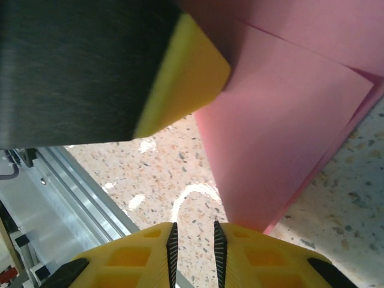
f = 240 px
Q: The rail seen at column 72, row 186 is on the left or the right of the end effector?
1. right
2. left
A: 2. left
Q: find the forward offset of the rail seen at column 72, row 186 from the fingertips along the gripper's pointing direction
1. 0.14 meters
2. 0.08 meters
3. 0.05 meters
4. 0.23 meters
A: 1. 0.14 meters
